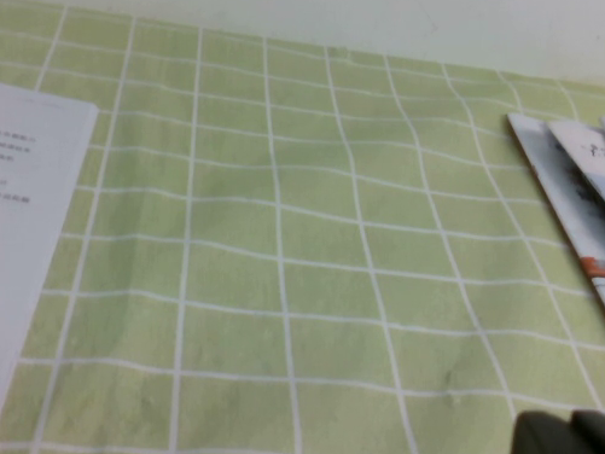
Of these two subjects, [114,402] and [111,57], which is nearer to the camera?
[114,402]

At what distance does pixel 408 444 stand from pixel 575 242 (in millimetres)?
216

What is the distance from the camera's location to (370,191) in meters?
0.447

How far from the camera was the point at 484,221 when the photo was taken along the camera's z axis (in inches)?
17.90

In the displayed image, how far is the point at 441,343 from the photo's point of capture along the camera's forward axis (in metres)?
0.358

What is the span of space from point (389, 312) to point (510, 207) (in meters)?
0.151

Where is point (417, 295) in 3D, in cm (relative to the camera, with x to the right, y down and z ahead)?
(6.0, 3.6, 38.2)

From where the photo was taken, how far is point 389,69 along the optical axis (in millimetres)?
592

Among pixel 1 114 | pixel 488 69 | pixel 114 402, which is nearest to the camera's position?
pixel 114 402

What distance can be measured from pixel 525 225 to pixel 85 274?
27.3 cm

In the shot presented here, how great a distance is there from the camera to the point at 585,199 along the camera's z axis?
50.4cm

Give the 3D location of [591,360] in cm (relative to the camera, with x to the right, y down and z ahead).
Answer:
(14.6, 6.8, 37.7)

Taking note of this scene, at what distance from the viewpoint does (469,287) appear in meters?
0.398

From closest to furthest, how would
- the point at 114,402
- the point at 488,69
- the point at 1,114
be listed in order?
the point at 114,402 < the point at 1,114 < the point at 488,69

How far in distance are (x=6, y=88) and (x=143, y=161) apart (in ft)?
0.319

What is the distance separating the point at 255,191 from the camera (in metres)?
0.415

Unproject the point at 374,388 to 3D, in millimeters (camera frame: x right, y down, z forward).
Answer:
(32, 72, 323)

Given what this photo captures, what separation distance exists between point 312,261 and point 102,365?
12.9 centimetres

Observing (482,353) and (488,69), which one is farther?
(488,69)

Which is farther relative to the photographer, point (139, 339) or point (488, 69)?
point (488, 69)

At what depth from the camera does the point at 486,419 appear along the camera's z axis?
325mm

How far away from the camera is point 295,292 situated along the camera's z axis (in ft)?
1.175

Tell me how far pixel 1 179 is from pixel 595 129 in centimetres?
44.3
